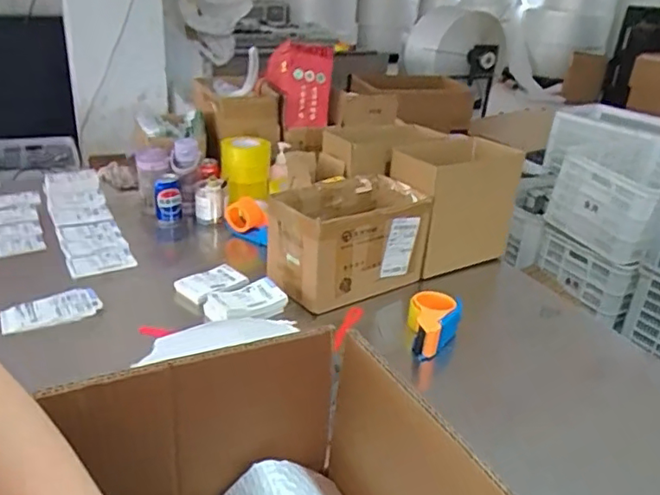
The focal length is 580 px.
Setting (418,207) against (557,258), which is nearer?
(418,207)

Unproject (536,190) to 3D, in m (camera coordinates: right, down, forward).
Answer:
(0.917, -0.252, 2.601)

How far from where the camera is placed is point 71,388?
1.164 feet

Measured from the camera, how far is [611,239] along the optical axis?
2054 mm

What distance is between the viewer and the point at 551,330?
1144mm

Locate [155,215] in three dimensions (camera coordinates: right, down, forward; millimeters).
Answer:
(-431, -78, 1406)

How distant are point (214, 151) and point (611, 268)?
4.871 ft

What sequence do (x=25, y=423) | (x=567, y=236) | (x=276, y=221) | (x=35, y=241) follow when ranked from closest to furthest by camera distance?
(x=25, y=423) → (x=276, y=221) → (x=35, y=241) → (x=567, y=236)

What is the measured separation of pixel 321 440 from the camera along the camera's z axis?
477 mm

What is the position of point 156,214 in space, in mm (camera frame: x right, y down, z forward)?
(-429, -82, 1405)

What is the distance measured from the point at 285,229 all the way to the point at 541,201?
1857 millimetres

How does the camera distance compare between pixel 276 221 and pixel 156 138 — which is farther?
pixel 156 138

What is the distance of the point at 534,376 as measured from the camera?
115.5cm

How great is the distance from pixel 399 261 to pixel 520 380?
1.090 ft

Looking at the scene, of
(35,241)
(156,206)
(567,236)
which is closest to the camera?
(35,241)

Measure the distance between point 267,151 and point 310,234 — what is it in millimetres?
474

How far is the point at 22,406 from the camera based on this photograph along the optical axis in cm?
29.1

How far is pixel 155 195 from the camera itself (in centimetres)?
136.6

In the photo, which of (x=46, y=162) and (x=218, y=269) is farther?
(x=46, y=162)

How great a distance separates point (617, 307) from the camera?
2.115 m

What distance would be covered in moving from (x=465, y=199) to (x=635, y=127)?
5.953 ft

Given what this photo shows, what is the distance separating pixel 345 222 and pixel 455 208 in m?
0.254

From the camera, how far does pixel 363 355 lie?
1.338ft
